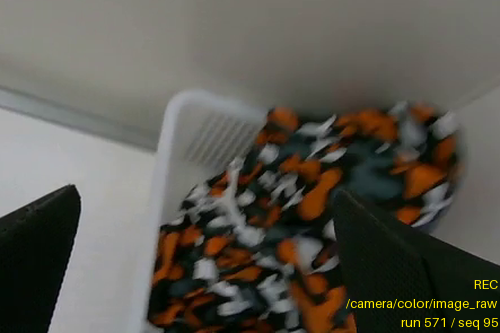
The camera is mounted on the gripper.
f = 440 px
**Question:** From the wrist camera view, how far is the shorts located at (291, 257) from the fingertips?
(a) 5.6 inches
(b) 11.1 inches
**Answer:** b

